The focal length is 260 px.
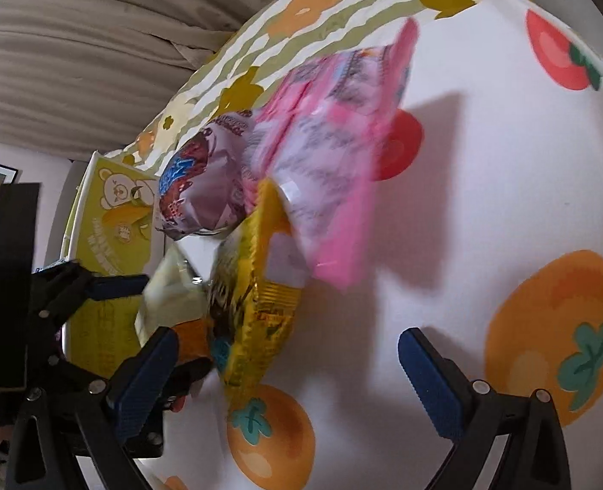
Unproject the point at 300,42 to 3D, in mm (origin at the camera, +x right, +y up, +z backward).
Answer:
(6, 517, -522)

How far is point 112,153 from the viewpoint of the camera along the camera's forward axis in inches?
43.90

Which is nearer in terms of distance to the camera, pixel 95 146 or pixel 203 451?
pixel 203 451

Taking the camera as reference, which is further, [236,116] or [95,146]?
[95,146]

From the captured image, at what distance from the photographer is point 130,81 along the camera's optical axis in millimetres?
922

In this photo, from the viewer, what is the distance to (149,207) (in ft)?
0.930

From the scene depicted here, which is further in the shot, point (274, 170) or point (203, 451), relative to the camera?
point (203, 451)

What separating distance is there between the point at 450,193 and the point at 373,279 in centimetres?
5.9

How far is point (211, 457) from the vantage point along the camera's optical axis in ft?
0.576

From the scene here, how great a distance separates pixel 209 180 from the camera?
0.477 ft

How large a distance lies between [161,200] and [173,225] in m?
0.025

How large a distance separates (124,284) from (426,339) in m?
0.164

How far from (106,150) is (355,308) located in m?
1.705

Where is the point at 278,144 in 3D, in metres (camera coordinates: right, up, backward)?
(-0.008, 0.038, -0.095)

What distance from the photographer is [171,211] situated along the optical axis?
0.483 feet

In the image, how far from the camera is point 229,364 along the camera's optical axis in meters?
0.106

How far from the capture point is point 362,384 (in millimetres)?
120

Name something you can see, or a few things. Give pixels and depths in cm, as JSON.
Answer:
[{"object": "white cloth", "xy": [478, 187], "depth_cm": 10.4}, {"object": "gold packet", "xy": [260, 306], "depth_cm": 9.9}]
